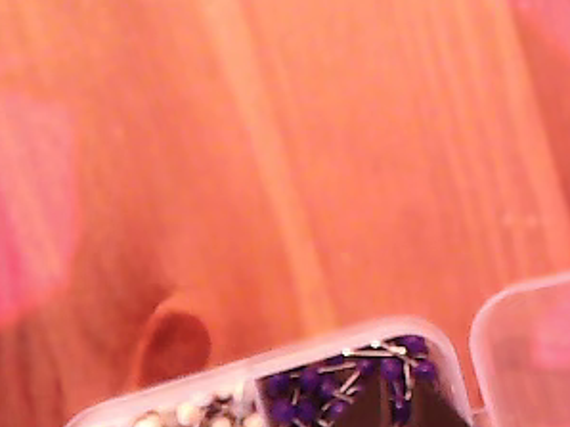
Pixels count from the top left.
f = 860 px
the spot at (88, 236) depth (from camera) (centimetres):
15.0
estimated depth of the spot at (88, 278) (centimetres):
15.0
the spot at (387, 56) range from camera (centimetres):
15.2
the spot at (326, 393) distance from lens (centimetres):
14.3
Euclidean the spot at (507, 265)–the spot at (88, 236) (centimetres):
7.3
the spot at (412, 56) distance to camera (centimetres):
15.2
measured depth of the spot at (507, 265) (centimetres):
15.2
camera depth of the spot at (161, 129) (centimetres):
15.1
